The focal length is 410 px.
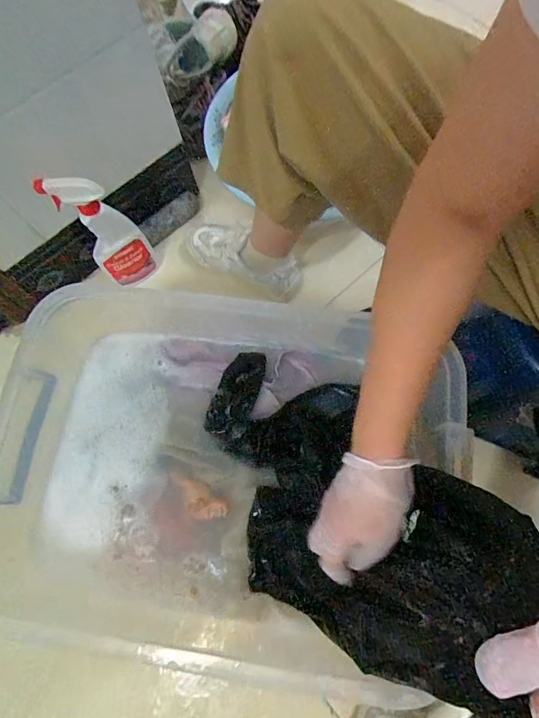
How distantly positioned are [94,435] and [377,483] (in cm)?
35.0

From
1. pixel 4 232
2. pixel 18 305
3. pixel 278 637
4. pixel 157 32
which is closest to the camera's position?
pixel 278 637

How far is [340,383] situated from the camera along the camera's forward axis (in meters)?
0.511

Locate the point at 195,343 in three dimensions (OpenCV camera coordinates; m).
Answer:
(-0.098, -0.020, 0.533)

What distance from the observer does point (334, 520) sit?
35.1 cm

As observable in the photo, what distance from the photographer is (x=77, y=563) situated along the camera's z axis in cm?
45.3

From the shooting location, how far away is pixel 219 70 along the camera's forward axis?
0.812 meters

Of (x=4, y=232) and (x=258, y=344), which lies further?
(x=4, y=232)

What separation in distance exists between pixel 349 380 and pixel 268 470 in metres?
0.149

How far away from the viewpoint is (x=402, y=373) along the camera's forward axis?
0.326m

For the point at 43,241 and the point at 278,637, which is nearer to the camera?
the point at 278,637

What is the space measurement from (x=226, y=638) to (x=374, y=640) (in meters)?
0.196

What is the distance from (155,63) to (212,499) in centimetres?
80.4

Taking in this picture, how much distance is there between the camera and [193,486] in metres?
0.485

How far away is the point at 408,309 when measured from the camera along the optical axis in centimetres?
30.9

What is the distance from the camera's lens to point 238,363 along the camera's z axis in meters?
0.522

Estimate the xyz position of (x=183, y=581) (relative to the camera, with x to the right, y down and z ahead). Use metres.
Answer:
(-0.096, 0.250, 0.457)

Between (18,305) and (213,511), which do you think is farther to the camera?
(18,305)

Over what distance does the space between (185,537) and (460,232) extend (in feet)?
1.381

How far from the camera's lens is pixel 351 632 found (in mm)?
336

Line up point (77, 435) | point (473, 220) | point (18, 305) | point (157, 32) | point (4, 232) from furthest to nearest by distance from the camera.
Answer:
point (157, 32) > point (18, 305) > point (4, 232) > point (77, 435) > point (473, 220)

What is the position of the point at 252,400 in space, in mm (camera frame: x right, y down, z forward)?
(-22, 52, 514)

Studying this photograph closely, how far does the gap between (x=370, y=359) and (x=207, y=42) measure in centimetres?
75.4
